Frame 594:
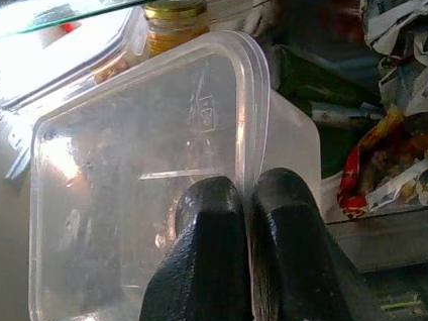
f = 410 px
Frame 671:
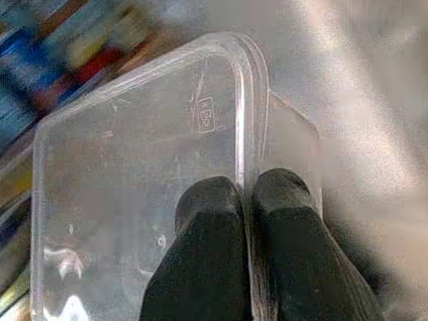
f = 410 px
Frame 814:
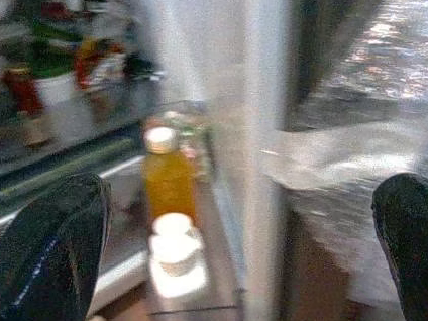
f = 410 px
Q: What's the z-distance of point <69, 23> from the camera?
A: About 858 mm
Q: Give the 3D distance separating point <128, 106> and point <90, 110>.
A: About 86 mm
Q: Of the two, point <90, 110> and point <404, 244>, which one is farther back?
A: Point <90, 110>
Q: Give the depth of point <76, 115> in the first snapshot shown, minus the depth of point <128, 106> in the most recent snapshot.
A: -723 mm
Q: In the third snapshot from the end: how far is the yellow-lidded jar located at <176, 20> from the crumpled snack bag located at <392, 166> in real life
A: About 246 mm
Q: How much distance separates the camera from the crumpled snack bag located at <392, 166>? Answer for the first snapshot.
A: About 382 mm
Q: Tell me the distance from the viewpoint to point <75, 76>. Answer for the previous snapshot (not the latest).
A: About 493 mm
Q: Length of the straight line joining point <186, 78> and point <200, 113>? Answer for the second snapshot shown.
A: About 12 mm
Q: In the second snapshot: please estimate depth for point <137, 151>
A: About 162 mm
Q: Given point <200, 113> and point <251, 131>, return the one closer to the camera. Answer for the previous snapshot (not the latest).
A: Point <251, 131>
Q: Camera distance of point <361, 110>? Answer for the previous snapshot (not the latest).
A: About 237 mm
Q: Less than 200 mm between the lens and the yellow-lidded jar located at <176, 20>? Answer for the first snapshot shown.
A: No
